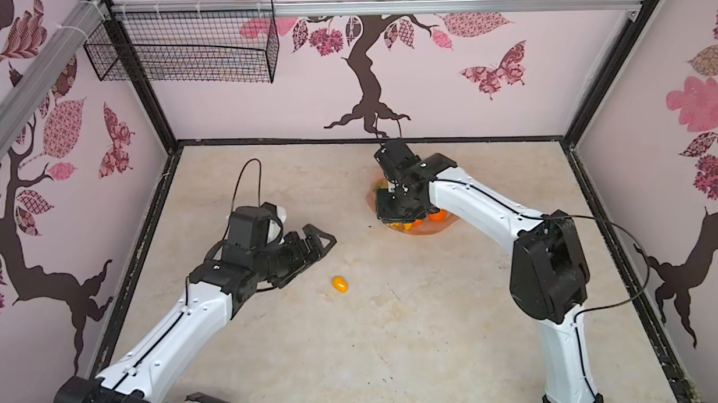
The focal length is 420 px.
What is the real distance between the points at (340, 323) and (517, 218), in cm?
48.0
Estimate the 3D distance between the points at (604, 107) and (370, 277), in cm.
79.0
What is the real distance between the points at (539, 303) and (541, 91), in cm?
79.8
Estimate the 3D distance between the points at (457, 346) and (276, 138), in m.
0.765
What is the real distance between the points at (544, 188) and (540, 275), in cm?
65.8
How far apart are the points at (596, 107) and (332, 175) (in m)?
0.745
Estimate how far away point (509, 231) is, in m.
0.568
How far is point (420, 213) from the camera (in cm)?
80.6
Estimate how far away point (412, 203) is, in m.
0.788
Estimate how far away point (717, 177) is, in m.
0.785
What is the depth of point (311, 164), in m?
1.187
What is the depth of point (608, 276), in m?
0.964
